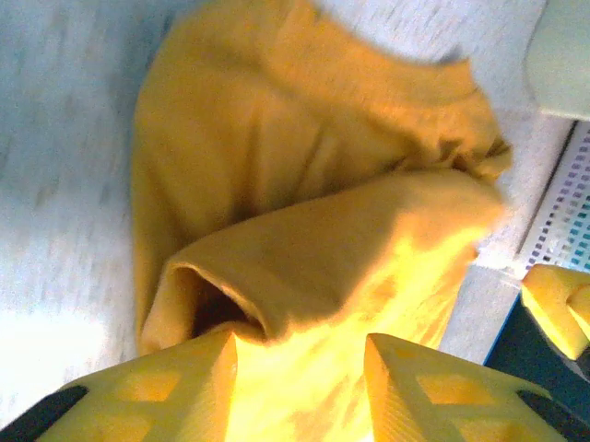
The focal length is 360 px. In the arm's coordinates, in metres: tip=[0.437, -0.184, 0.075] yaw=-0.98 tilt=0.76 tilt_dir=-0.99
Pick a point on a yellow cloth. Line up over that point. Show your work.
Yellow cloth: pixel (316, 170)
Where the gripper would land: (291, 344)
Offset right in the picture ≈ 0.057 m
Offset up in the picture ≈ 0.023 m
Picture right, in the arm's axes = (cos(yaw), sin(yaw)) = (cos(-0.98), sin(-0.98)) = (0.557, -0.830)
Picture up, in the arm's axes = (-sin(yaw), cos(yaw)) = (0.830, 0.557)
Move = offset right × picture right + offset up × picture up = 0.057 × (0.557, -0.830) + 0.023 × (0.830, 0.557) = (0.051, -0.034) m
Target = tip + move = (0.437, -0.184) + (0.051, -0.034) = (0.488, -0.218) m
Distance to move = √(0.051² + (-0.034)²) = 0.061 m
Lined up to begin with (within 0.02 m)? 0.061 ≥ 0.02, so no
